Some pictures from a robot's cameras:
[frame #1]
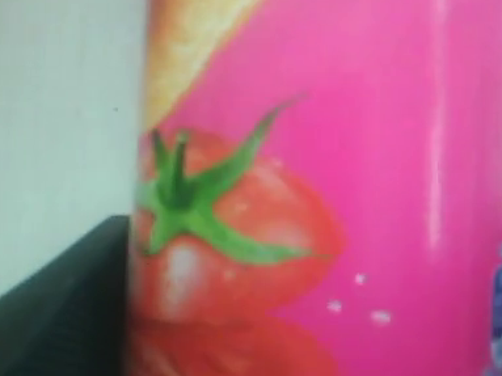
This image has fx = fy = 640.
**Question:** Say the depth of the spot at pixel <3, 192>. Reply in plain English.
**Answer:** The camera sees the spot at pixel <3, 192> at a depth of 19.8cm.

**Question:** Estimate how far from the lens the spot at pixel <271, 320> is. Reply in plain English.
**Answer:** The spot at pixel <271, 320> lies at roughly 8.9cm from the camera.

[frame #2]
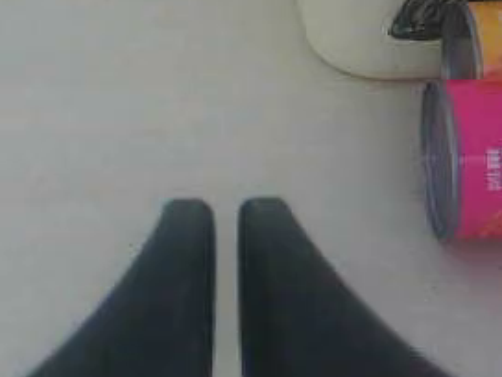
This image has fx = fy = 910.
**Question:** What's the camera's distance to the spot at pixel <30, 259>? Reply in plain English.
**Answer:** The estimated depth of the spot at pixel <30, 259> from the camera is 39.2cm.

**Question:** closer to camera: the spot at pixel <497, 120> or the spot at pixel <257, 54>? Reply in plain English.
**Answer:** Of the spot at pixel <257, 54> and the spot at pixel <497, 120>, the one nearer the lens is the spot at pixel <497, 120>.

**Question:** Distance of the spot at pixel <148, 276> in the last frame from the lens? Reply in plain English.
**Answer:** The depth of the spot at pixel <148, 276> in the last frame is 9.5cm.

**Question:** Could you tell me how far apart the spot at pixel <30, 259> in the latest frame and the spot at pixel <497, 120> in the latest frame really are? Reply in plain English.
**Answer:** The actual distance between the spot at pixel <30, 259> in the latest frame and the spot at pixel <497, 120> in the latest frame is close to 20.0cm.

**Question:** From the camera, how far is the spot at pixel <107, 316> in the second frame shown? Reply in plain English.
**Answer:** The range from the camera to the spot at pixel <107, 316> in the second frame shown is 8.8cm.

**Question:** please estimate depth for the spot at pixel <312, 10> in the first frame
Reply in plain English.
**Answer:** The range from the camera to the spot at pixel <312, 10> in the first frame is 8.6cm.

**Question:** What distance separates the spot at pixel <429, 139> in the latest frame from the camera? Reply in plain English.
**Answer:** The spot at pixel <429, 139> in the latest frame sits 38.5cm from the camera.

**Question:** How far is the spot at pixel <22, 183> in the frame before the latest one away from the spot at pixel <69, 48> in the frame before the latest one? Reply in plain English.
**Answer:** The 3D distance between the spot at pixel <22, 183> in the frame before the latest one and the spot at pixel <69, 48> in the frame before the latest one comes to 4.2cm.

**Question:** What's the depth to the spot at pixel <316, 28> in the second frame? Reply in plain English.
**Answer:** The distance between the lens and the spot at pixel <316, 28> in the second frame is 49.6cm.

